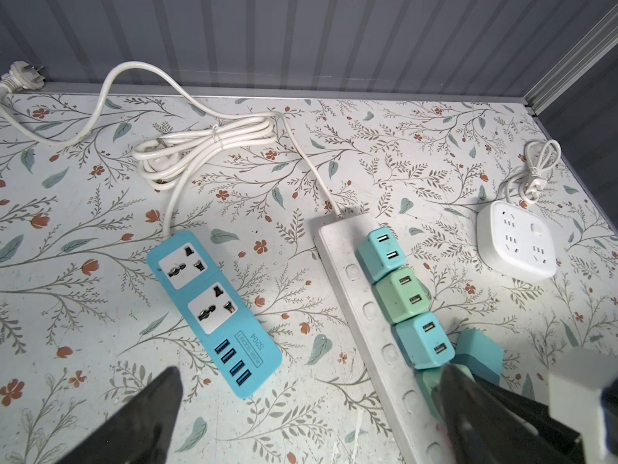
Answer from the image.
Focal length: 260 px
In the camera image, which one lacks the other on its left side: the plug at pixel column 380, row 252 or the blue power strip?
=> the blue power strip
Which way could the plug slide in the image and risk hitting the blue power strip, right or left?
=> left
